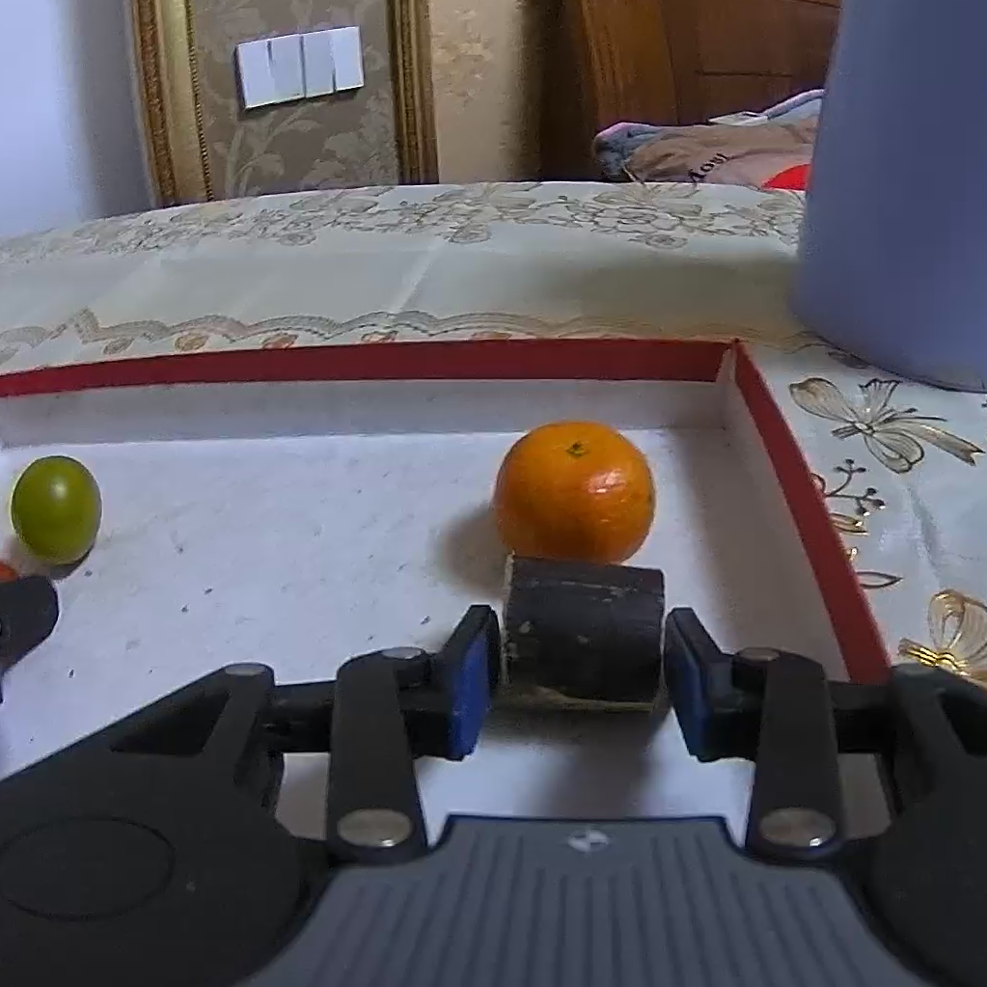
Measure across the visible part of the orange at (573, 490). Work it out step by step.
True size ≈ 4.1 cm
Opposite edges: (496, 483), (654, 498)
Size in pixels = √((654 − 496)² + (498 − 483)²) = 159 px
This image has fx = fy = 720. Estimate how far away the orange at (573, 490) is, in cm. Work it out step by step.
Depth = focal length × true size / size in pixels = 720 × 4.1 / 159 = 18.6 cm
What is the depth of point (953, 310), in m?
0.28
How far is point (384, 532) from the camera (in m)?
0.21
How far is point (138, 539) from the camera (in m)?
0.20
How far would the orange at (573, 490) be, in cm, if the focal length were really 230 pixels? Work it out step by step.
Depth = focal length × true size / size in pixels = 230 × 4.1 / 159 = 5.9 cm
